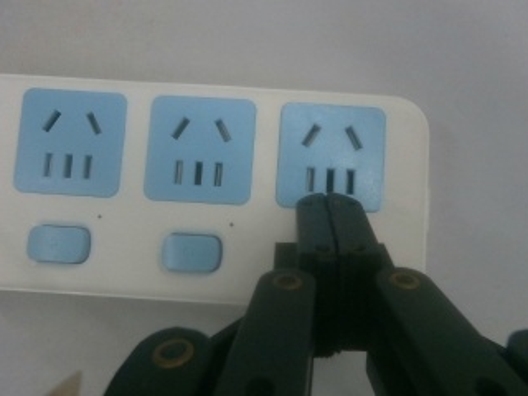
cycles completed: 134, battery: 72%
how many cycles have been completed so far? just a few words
134 cycles
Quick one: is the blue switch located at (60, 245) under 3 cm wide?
yes
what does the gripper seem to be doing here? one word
pressing
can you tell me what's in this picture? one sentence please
a dark gripper is reaching over the right end of a white power strip with light blue sockets and switches, lying on a pale grey surface.
